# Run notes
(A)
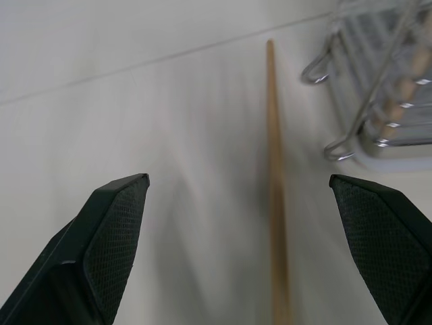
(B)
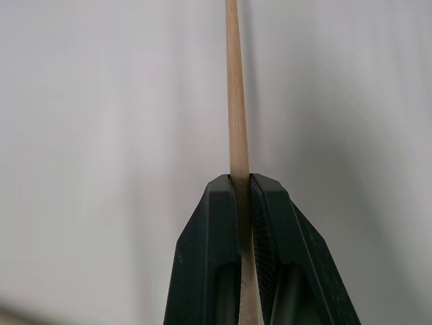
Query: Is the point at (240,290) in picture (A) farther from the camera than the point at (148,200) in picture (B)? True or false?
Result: false
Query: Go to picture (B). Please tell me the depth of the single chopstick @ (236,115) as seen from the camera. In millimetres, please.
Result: 98
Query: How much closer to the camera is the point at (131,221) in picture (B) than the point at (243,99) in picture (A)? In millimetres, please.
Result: 40
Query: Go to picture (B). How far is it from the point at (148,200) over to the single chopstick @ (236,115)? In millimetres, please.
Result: 67
